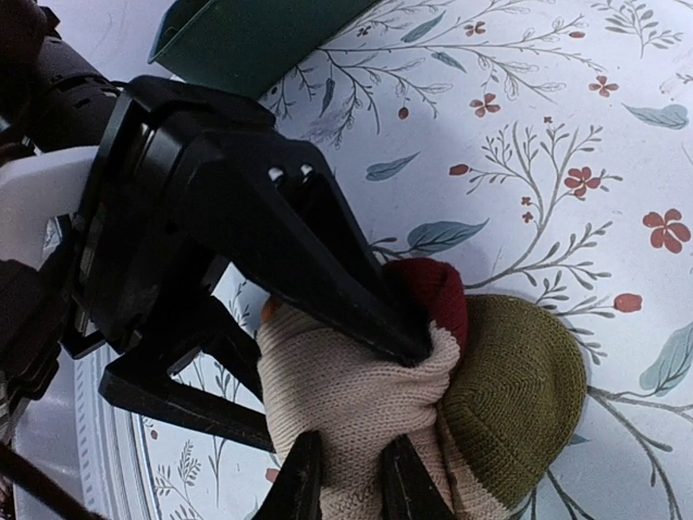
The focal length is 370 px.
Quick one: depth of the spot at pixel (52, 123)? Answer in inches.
It's about 3.7 in away.

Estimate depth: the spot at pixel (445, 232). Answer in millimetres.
That's 138 mm.

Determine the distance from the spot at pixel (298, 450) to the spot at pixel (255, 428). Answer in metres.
The distance is about 0.039 m.

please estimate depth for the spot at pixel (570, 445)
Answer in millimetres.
Close to 87 mm.

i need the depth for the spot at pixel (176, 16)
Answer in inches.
Looks like 12.9 in.

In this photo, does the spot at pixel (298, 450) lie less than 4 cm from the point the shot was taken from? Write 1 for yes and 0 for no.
0

